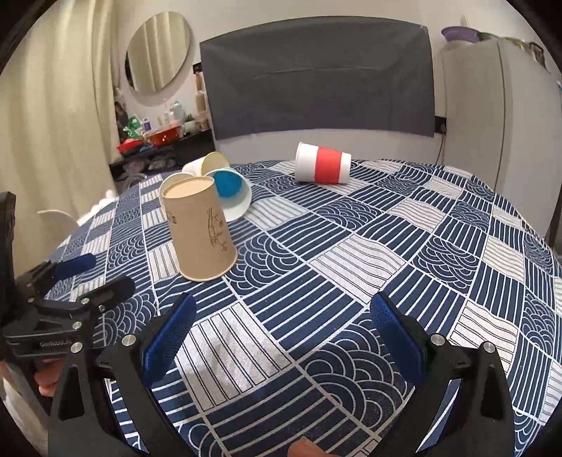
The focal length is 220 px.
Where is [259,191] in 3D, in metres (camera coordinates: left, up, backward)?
(0.035, 0.071, -0.361)

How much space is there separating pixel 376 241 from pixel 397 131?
909 millimetres

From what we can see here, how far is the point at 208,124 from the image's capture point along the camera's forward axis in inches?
40.69

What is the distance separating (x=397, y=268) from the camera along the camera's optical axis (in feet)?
0.61

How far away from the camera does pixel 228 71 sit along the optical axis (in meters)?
0.84

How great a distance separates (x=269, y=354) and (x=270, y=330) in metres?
0.02

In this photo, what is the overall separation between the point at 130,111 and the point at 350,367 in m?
1.69

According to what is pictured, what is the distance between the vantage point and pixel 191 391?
0.363 ft

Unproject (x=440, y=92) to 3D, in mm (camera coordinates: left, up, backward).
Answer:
(-764, 674, -645)

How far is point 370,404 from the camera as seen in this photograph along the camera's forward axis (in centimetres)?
9.4

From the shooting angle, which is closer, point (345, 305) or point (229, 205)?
point (345, 305)

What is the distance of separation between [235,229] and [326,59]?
0.94 m

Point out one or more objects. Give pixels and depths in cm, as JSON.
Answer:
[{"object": "red-banded cup", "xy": [322, 168], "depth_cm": 33.6}]

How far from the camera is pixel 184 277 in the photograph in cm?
20.9

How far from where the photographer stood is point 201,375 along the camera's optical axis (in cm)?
12.2

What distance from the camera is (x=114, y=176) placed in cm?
102.3

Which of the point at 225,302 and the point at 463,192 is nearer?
the point at 225,302

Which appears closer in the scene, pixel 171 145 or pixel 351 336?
pixel 351 336
